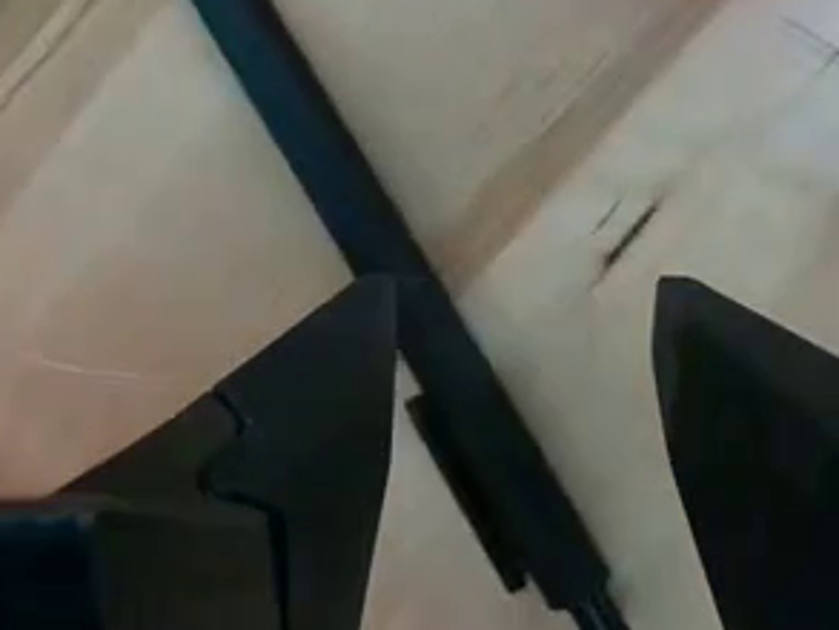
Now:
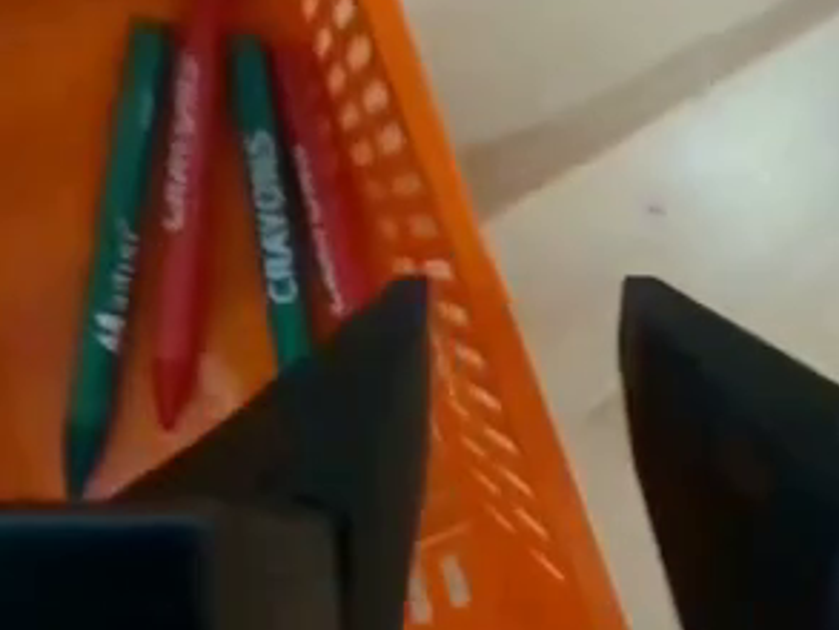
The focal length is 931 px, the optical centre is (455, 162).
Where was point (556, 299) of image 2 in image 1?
out of view
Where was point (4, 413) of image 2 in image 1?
out of view
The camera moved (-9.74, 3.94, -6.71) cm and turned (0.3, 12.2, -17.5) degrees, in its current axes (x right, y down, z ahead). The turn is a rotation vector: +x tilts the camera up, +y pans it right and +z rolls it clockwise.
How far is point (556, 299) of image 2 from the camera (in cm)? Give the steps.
Same point in image 1: out of view, so can't triangulate
Depth ≈ 18.9 cm
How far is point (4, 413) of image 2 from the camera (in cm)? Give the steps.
Same point in image 1: out of view, so can't triangulate
Depth ≈ 17.3 cm
